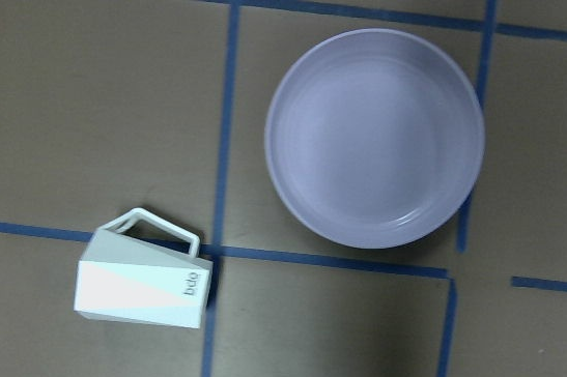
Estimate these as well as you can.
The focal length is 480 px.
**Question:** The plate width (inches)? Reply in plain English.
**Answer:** I'd say 7.9 inches.

